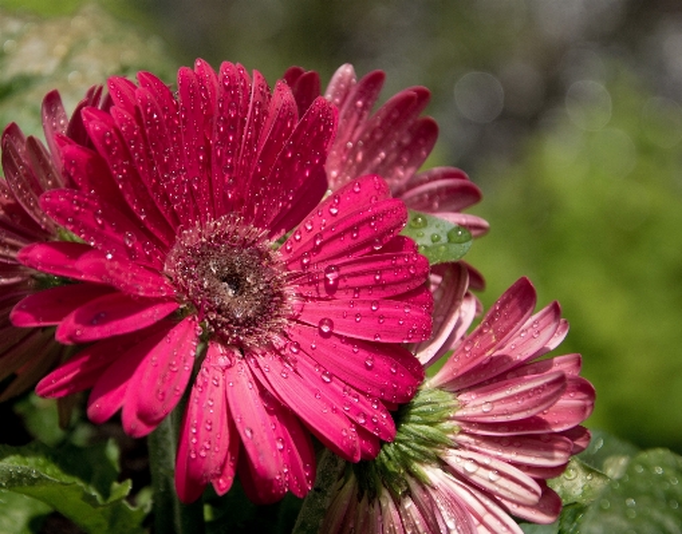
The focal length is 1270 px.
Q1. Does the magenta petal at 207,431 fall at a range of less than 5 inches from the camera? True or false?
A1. false

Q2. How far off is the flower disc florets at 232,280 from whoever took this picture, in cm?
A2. about 27.5 centimetres

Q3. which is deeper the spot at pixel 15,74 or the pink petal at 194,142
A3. the spot at pixel 15,74

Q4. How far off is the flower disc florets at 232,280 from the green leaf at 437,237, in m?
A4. about 0.048 metres

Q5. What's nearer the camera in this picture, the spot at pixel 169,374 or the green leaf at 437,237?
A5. the spot at pixel 169,374

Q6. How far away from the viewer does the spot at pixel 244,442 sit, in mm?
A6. about 214 millimetres

